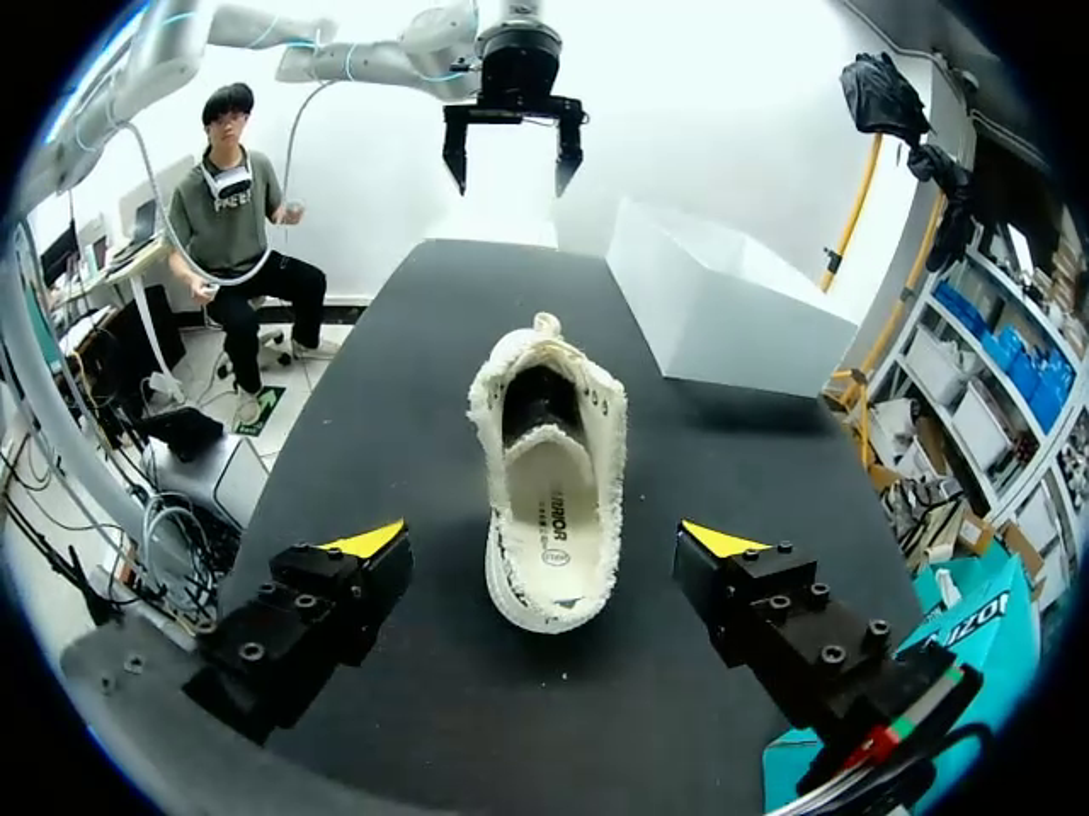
The width of the shoe at <547, 408> is 0.08 m.
In camera coordinates, the shoe at <547, 408> has a depth of 0.24 m.
